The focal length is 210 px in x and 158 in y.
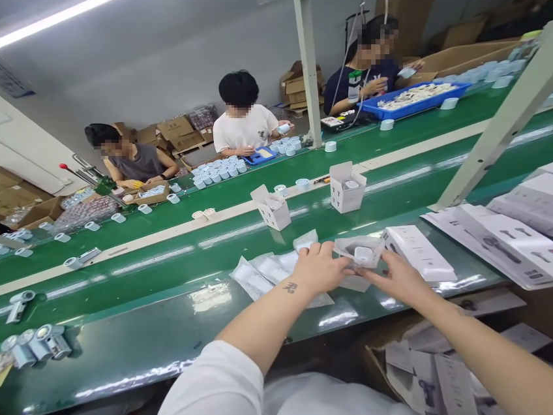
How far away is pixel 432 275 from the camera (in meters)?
0.59

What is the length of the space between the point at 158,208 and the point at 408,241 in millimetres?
1161

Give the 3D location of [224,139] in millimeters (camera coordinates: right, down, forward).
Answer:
(-358, -624, 1376)

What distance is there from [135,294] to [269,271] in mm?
563

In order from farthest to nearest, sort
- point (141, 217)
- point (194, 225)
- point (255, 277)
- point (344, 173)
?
1. point (141, 217)
2. point (194, 225)
3. point (344, 173)
4. point (255, 277)

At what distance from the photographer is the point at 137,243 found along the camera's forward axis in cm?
88.4

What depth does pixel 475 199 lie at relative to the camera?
2.733ft

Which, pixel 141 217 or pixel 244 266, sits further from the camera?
pixel 141 217

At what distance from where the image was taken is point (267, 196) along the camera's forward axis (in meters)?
0.73

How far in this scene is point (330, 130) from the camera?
52.89 inches

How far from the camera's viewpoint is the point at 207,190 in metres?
1.15

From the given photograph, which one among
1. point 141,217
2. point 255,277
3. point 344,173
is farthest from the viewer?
point 141,217

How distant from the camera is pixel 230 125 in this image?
1288 millimetres

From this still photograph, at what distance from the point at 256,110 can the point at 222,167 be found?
0.50 meters

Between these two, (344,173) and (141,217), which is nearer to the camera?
(344,173)

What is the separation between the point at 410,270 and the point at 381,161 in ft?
2.59

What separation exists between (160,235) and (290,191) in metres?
0.67

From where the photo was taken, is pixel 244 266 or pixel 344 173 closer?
pixel 244 266

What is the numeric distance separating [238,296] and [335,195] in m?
0.56

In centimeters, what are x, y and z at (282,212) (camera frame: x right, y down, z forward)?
(1.6, 2.4, 76.2)

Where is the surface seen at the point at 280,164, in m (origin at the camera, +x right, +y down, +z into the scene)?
(0.018, -0.370, 1.387)

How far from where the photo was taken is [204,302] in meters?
0.63

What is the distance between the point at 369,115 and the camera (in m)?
1.34
